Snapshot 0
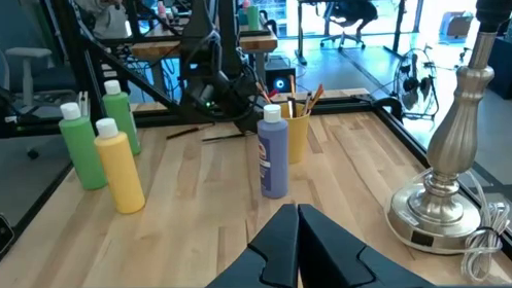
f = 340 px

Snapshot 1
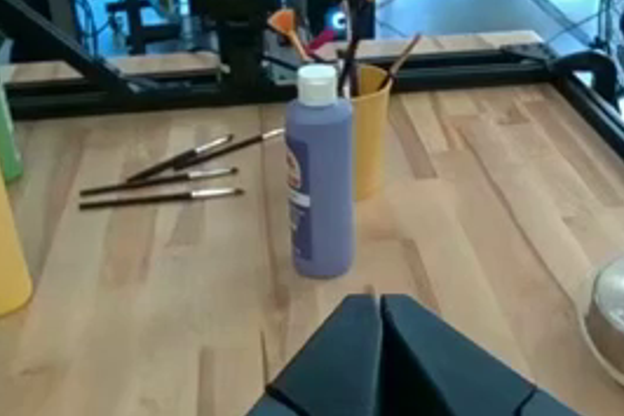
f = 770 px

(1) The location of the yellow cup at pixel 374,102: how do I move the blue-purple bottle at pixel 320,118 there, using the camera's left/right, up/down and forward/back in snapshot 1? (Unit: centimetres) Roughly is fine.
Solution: right: 5 / up: 3 / forward: 11
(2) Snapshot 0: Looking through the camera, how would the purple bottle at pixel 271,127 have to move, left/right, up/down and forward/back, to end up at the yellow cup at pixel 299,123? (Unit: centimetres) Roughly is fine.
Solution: right: 5 / up: 2 / forward: 11
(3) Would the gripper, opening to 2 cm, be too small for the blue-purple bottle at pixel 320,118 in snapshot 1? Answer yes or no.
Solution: yes
